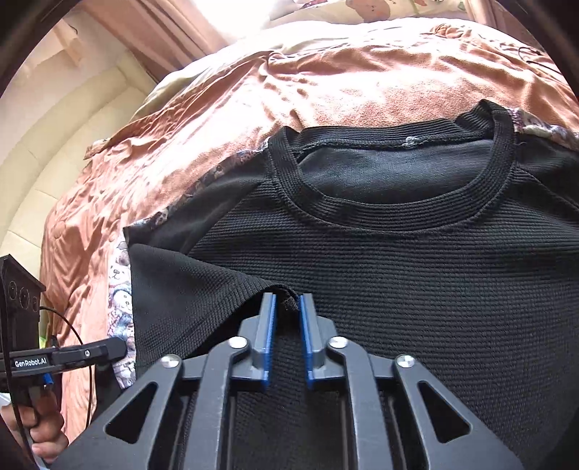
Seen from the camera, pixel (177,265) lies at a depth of 163 millimetres.
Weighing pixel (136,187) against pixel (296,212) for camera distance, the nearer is pixel (296,212).
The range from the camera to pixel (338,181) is 148 millimetres.
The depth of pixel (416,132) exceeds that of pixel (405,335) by 41 millimetres.
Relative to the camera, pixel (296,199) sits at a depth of 154 millimetres.
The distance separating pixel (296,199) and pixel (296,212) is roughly 10 millimetres.
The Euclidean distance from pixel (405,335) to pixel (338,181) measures 108 millimetres.
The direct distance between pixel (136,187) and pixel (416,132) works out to 422 millimetres.
